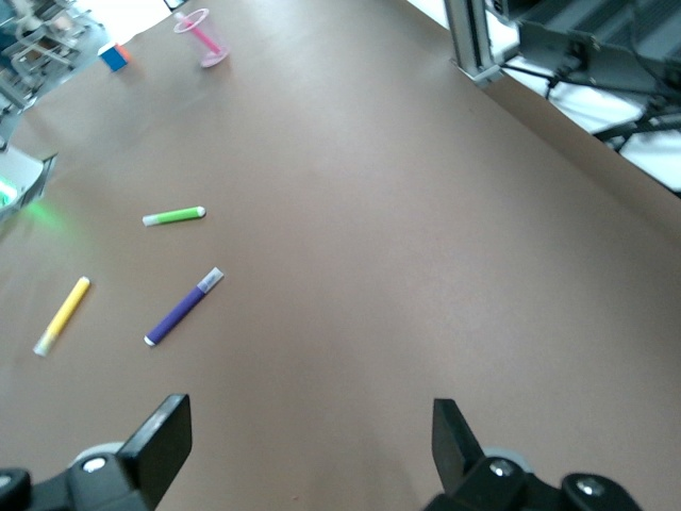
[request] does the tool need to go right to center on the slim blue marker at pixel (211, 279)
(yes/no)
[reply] No
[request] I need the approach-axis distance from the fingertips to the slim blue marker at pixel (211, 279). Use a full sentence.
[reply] Along the tool axis, the slim blue marker at pixel (211, 279) sits beyond the tool tip by 39.5 centimetres.
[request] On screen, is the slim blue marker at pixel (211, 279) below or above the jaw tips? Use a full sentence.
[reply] The slim blue marker at pixel (211, 279) appears above the jaw tips in the picture.
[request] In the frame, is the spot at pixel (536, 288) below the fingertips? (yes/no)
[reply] No.
